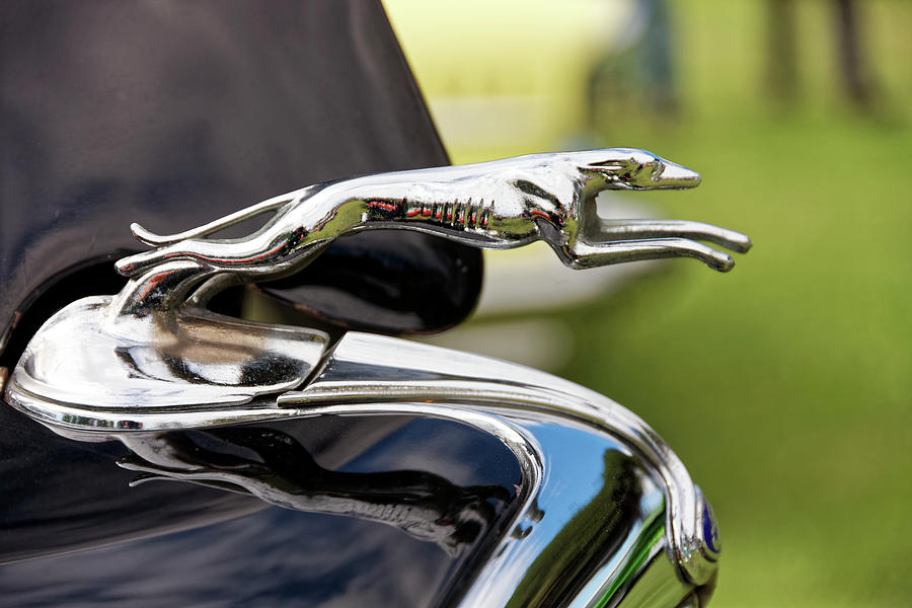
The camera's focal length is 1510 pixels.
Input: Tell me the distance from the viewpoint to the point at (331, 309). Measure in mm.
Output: 566mm
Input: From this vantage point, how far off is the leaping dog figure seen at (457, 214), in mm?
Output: 487mm
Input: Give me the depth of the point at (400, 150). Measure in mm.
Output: 571mm
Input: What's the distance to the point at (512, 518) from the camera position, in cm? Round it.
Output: 50cm
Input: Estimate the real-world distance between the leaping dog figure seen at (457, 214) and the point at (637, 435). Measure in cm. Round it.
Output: 11cm
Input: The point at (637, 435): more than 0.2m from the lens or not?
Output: yes
